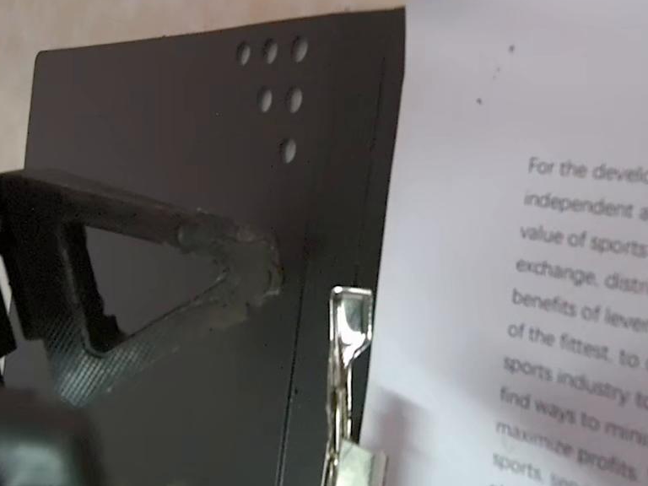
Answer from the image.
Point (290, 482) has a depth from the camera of 0.17 metres.
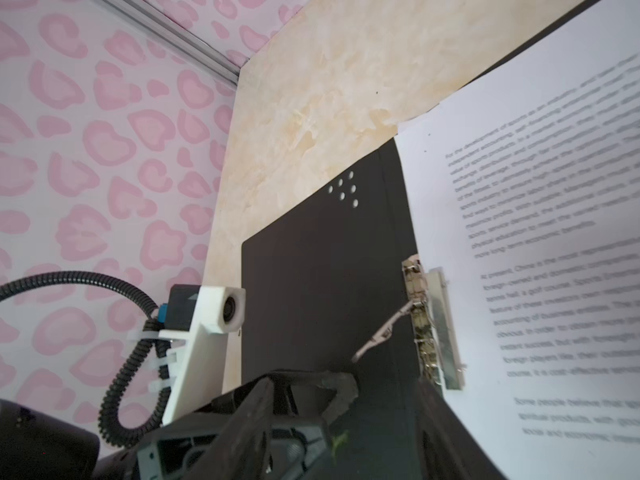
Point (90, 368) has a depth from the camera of 0.49 metres.
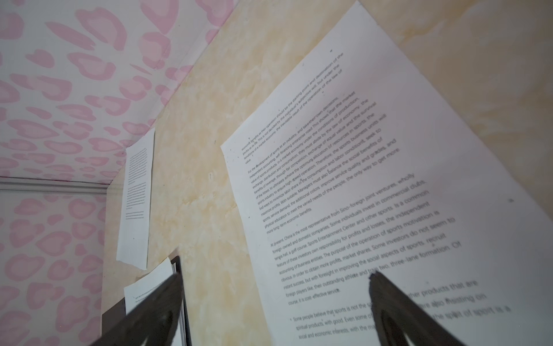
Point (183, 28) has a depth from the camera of 0.34 metres.
